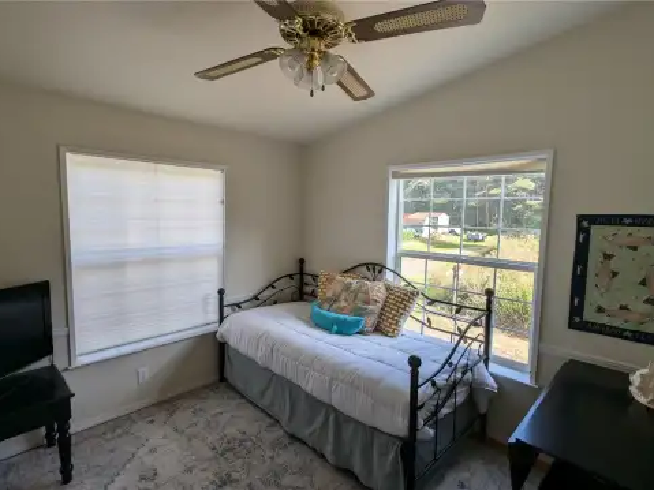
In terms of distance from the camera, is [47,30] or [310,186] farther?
[310,186]

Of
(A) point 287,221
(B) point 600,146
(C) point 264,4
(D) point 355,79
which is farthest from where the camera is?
(A) point 287,221

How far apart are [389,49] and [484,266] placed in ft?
5.04

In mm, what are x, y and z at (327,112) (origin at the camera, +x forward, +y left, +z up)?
(2846, 2, 1039)

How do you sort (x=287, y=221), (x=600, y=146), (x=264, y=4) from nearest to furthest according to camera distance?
(x=264, y=4) < (x=600, y=146) < (x=287, y=221)

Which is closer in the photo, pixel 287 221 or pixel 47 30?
pixel 47 30

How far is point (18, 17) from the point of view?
5.01 ft

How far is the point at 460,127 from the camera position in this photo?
2489mm

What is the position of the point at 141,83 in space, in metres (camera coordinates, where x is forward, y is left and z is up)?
(2.17, 1.11, 0.96)

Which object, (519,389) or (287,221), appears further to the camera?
(287,221)

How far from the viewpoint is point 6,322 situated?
1902mm

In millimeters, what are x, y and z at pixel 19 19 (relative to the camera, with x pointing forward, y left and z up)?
(1545, 1312, 962)

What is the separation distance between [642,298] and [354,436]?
5.51 feet

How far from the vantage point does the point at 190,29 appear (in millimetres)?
1733

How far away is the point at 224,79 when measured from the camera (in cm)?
223

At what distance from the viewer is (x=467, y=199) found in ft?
8.47

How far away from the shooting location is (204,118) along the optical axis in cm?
273

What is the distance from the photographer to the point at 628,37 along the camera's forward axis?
1.86 metres

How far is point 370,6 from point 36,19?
57.6 inches

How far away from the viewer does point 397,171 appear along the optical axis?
2847mm

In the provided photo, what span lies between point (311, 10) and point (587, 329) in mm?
2142

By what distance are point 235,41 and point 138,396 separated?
8.16ft

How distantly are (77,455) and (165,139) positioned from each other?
6.96ft
